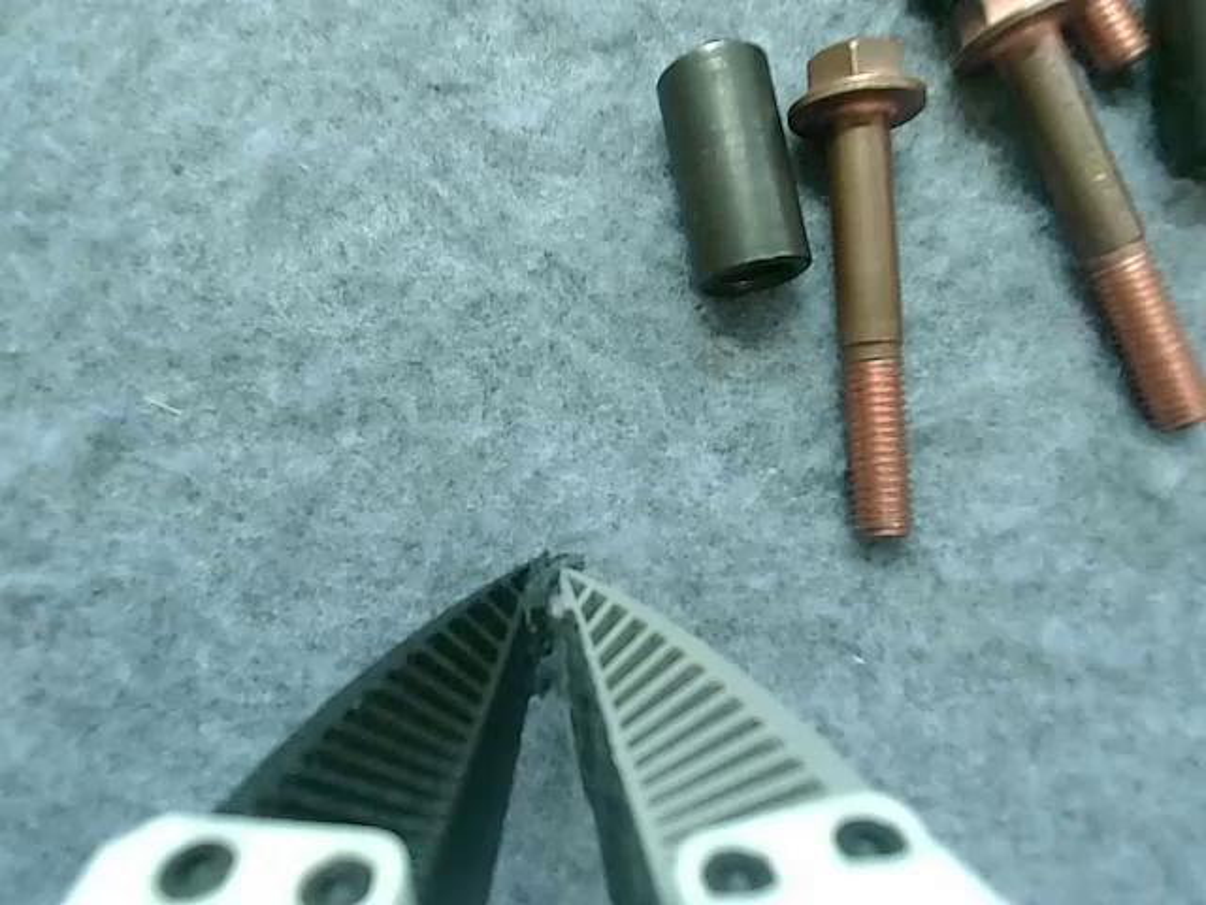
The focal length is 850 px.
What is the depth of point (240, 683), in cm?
13.4
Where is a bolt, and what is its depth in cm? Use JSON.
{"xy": [863, 285], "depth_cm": 12.8}
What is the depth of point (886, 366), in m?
0.13
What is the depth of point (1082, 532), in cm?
13.3
